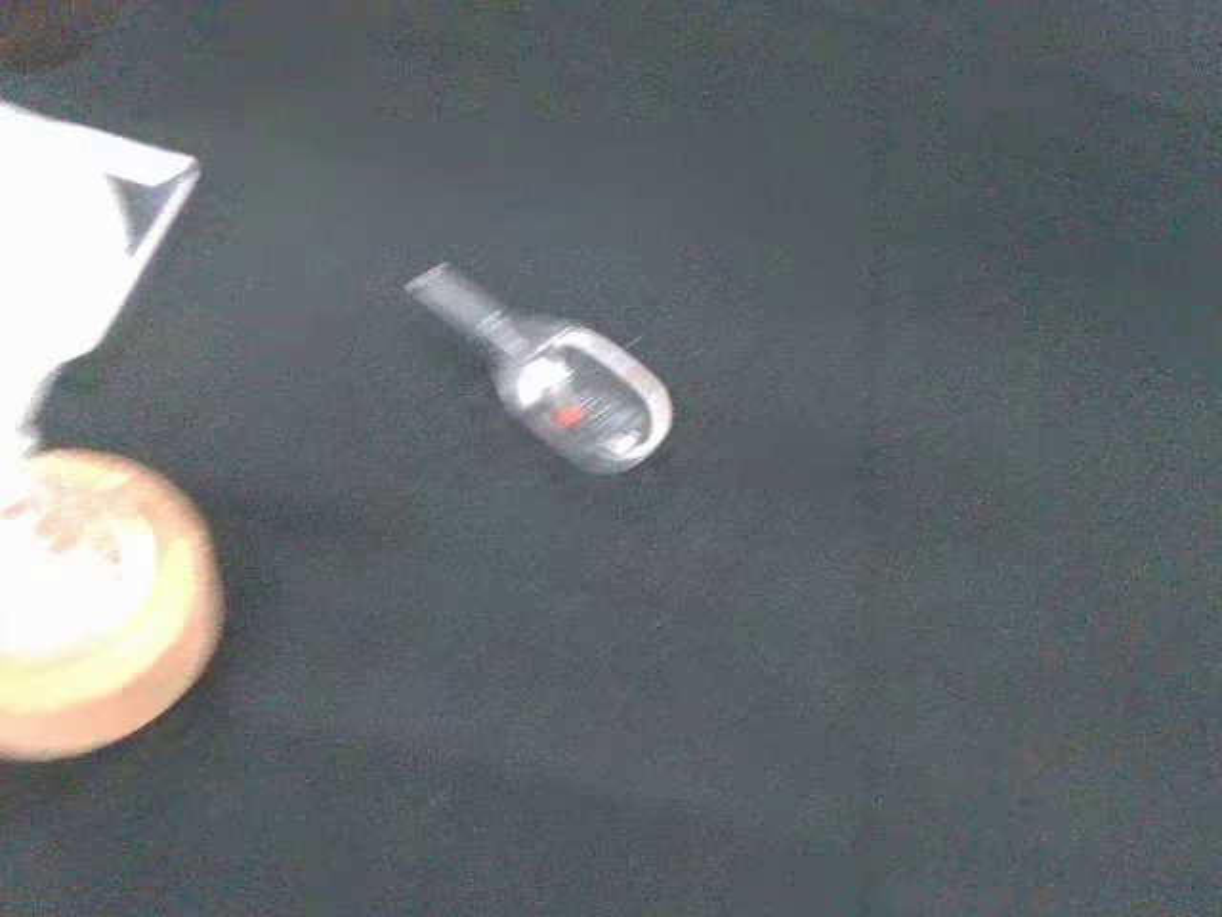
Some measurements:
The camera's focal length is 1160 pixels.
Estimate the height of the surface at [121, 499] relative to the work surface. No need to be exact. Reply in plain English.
It's 0.04 m up.
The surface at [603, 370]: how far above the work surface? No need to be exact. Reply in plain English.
Its height is 0.02 m.
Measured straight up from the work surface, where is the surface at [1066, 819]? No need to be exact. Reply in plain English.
Its height is 0.00 m.
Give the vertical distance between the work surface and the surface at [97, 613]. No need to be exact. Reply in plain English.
It's 0.03 m up.
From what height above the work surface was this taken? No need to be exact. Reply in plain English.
It's 0.33 m up.
